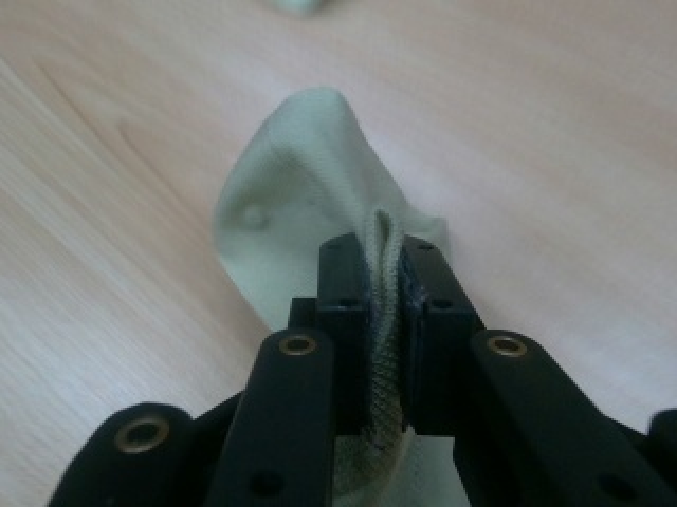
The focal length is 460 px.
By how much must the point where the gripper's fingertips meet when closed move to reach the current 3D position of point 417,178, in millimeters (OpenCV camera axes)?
(22, -33, 53)

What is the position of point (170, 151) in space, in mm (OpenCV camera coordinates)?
(-63, -38, 171)

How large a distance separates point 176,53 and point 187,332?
116mm

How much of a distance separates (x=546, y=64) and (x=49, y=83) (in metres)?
0.200

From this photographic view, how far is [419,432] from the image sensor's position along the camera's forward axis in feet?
0.265

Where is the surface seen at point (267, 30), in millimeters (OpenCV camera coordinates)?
(-30, -93, 190)

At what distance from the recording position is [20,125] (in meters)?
0.176

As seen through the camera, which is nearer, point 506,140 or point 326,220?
point 326,220

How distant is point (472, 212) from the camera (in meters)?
0.160

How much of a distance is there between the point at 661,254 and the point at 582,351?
0.045 m

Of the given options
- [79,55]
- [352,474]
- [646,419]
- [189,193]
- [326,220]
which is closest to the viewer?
[352,474]

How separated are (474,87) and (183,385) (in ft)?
0.495

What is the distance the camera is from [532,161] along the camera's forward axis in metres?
0.167

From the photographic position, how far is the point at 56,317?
0.149 m

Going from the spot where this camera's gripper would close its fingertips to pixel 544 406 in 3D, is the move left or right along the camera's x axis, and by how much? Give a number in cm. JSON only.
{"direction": "right", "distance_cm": 2.0}

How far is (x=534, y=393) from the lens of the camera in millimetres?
62

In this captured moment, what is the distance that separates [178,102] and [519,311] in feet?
0.480

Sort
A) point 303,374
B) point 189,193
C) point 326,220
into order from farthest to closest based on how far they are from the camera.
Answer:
point 189,193 → point 326,220 → point 303,374

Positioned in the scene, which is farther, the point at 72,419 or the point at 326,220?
the point at 72,419

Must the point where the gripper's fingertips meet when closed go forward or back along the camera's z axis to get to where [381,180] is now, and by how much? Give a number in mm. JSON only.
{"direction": "forward", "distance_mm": 22}

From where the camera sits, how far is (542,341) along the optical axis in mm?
144

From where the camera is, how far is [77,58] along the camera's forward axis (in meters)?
0.187

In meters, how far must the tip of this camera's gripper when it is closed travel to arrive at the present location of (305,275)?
0.015

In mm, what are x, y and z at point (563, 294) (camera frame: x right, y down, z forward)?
(73, 13, 150)

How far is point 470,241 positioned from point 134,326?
0.376 ft

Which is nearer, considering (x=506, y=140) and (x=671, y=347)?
(x=671, y=347)

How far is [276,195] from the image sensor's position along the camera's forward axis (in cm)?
11.7
